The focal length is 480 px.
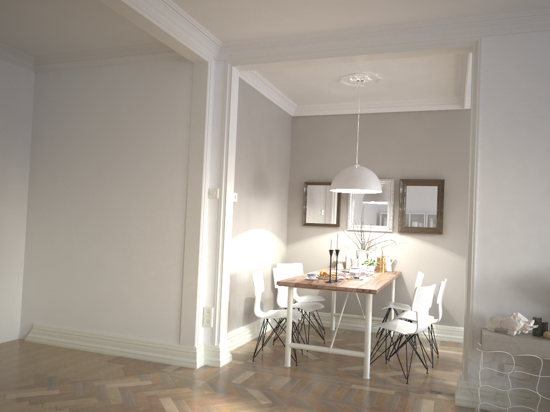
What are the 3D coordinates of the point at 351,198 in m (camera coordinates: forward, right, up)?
(5.88, 0.94, 0.19)

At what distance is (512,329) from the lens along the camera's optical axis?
3085 mm

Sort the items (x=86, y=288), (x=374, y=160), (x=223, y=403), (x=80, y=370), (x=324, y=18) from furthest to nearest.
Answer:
(x=374, y=160), (x=86, y=288), (x=80, y=370), (x=324, y=18), (x=223, y=403)

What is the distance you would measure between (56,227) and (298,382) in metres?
2.74

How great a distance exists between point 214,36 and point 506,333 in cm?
316

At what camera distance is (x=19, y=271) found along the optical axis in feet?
15.4

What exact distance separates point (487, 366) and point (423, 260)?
228 centimetres

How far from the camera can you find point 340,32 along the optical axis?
376 centimetres

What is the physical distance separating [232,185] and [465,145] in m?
2.89

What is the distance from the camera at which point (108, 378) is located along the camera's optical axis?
364 cm

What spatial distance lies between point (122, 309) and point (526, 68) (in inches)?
150

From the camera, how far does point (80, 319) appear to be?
4.47 metres

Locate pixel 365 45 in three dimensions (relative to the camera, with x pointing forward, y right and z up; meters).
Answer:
(3.76, 0.71, 1.32)

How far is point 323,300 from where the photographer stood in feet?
18.2

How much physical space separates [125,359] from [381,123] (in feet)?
12.8

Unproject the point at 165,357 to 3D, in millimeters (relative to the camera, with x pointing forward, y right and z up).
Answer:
(4093, -944, -1239)

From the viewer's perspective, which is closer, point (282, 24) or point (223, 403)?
point (223, 403)

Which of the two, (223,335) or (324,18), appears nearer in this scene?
(324,18)

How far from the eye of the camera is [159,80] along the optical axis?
14.0ft

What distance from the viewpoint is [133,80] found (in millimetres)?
4377

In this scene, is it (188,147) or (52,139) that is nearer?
(188,147)

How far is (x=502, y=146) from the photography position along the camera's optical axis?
11.1 feet

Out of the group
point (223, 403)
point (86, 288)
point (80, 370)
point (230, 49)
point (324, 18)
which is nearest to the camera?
point (223, 403)
